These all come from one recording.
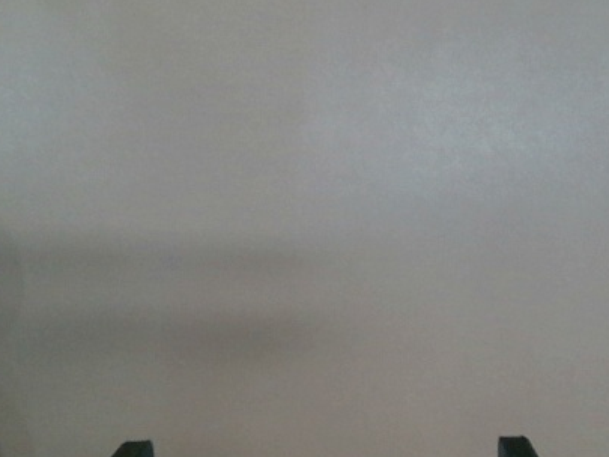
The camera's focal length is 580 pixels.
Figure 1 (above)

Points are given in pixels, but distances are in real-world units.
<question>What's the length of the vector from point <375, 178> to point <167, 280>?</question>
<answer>approx. 25.0 cm</answer>
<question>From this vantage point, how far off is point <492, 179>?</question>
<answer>approx. 60.4 cm</answer>
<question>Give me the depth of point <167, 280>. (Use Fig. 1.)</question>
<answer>approx. 64.9 cm</answer>
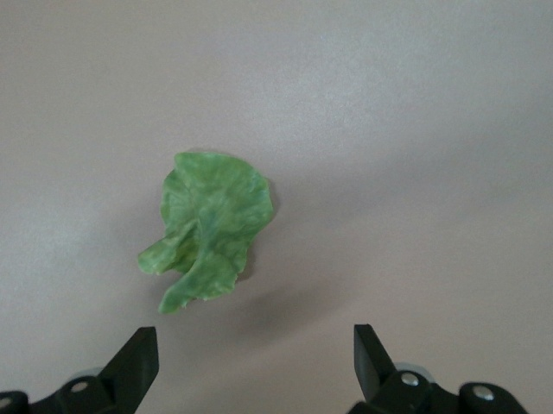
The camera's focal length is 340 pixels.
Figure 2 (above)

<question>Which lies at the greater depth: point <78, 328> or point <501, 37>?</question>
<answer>point <78, 328></answer>
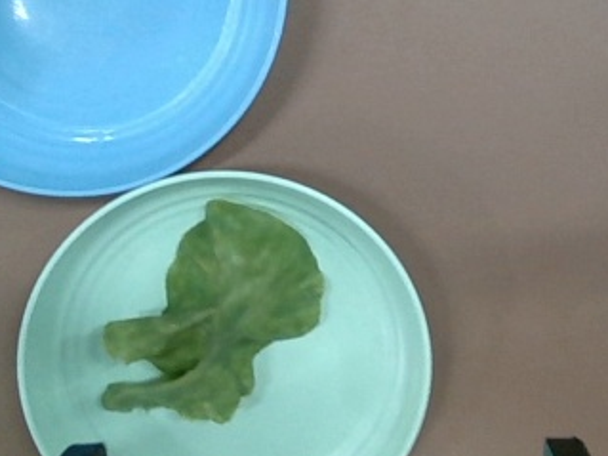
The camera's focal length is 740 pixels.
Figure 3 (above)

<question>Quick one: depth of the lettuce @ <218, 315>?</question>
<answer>approx. 34.4 cm</answer>
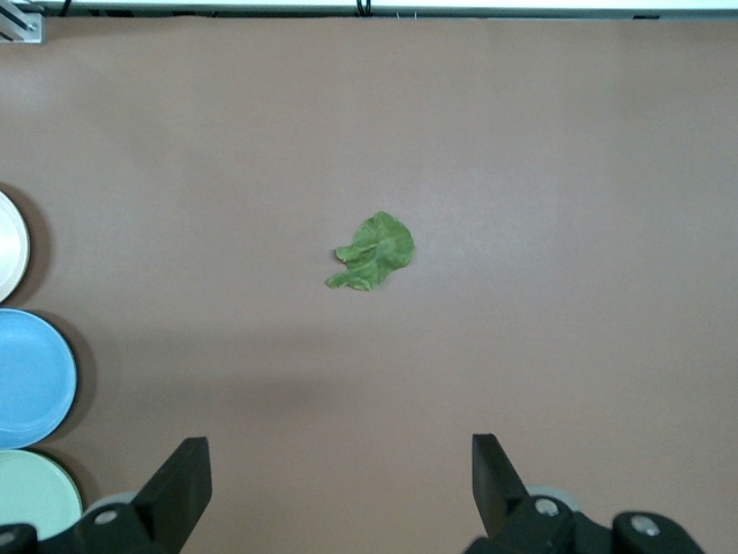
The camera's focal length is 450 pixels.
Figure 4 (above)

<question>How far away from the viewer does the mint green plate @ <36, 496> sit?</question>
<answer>approx. 63.9 cm</answer>
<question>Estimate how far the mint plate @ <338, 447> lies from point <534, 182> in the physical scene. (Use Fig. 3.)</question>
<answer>approx. 17.2 cm</answer>
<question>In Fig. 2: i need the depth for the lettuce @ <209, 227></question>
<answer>approx. 26.2 cm</answer>
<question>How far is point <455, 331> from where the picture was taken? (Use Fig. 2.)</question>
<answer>approx. 28.7 cm</answer>
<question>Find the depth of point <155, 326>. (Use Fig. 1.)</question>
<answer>approx. 65.5 cm</answer>
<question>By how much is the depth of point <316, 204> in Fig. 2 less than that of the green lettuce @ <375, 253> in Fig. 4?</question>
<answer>37.0 cm</answer>
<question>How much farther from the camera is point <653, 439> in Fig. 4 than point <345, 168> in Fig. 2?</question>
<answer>38.1 cm</answer>
